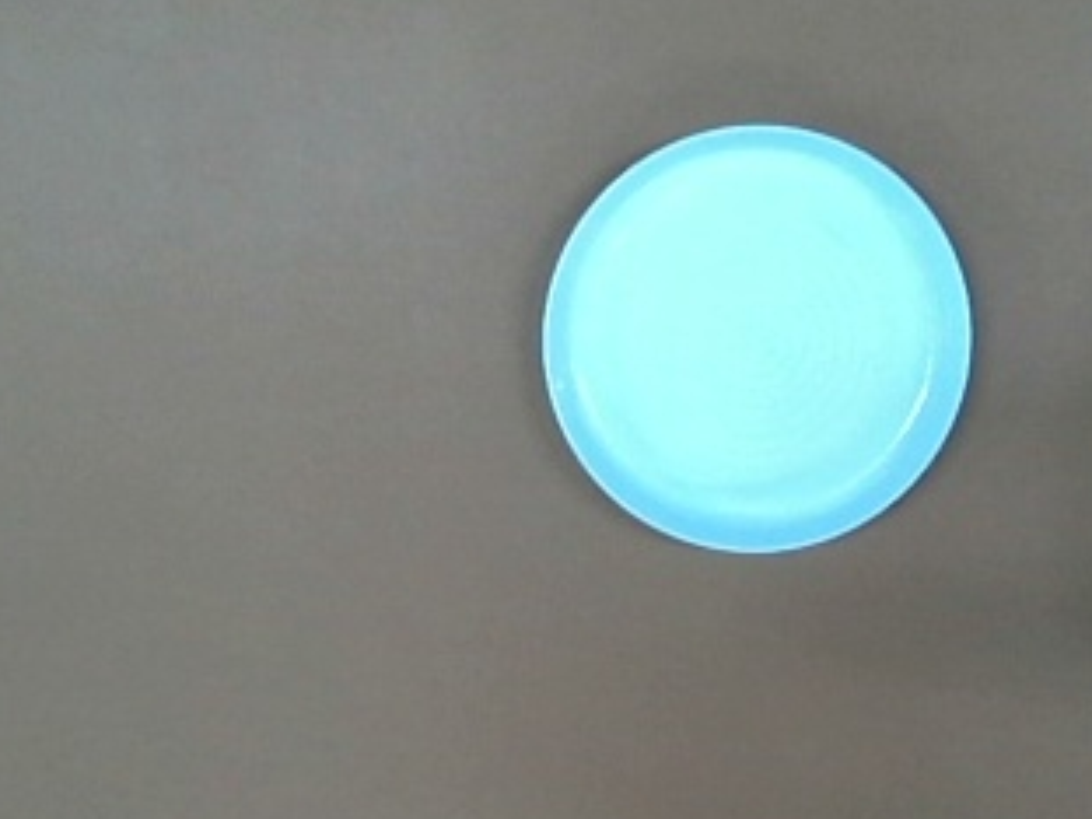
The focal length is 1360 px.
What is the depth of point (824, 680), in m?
0.636
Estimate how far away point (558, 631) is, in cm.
63.6
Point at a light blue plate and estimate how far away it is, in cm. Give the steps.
Pixel: (754, 330)
Edge pixels: (544, 339), (971, 339)
Size in pixels = 971 − 544 = 427 px
Actual size ≈ 18.7 cm
Depth = focal length × actual size / size in pixels = 1360 × 18.7 / 427 = 59.6 cm
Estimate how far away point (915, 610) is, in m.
0.629
